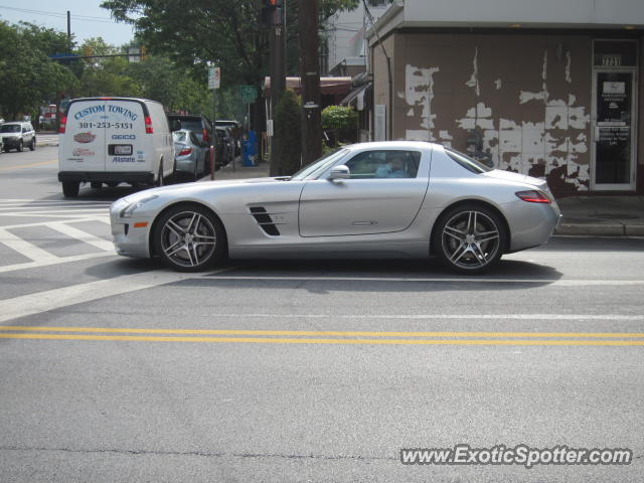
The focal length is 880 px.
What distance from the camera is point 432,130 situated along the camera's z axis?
54.7 feet

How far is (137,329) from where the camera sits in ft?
21.8

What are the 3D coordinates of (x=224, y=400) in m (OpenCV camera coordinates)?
(-0.55, 0.90, 4.95)

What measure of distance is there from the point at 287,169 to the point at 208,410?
664 inches

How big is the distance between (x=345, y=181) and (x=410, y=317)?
97.4 inches

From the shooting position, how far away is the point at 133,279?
8.80 meters

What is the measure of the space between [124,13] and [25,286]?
32895 mm

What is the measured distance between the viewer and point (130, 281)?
28.5ft

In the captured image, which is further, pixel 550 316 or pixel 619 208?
pixel 619 208

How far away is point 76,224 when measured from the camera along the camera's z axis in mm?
13742

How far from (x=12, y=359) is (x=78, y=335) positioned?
0.71m

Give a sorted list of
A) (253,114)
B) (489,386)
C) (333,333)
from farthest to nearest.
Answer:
(253,114)
(333,333)
(489,386)

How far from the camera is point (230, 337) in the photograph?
6.40 metres

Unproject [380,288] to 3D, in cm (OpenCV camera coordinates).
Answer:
(56, 45, 836)

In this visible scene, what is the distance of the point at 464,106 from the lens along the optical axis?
16609mm

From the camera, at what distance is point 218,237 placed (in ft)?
30.0

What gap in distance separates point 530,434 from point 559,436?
0.14 metres

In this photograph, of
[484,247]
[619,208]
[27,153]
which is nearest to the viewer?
[484,247]

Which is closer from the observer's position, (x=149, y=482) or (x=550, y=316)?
(x=149, y=482)

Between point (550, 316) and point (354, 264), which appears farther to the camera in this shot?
point (354, 264)

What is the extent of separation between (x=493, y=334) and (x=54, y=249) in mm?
6482

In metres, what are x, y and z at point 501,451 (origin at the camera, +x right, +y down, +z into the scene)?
(0.86, 1.00, 4.18)

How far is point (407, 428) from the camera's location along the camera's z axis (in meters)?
4.50
